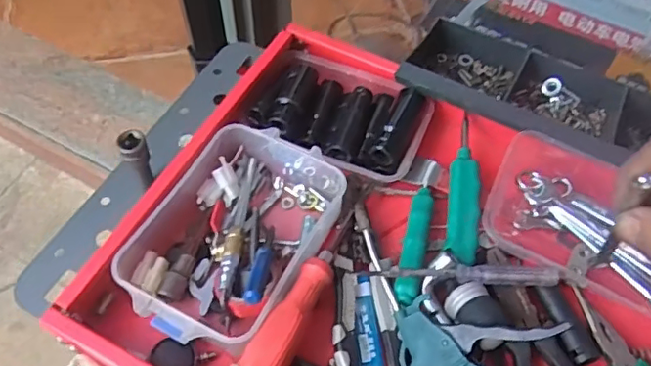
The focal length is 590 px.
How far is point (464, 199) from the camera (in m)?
0.518
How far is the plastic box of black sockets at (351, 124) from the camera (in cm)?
56.8
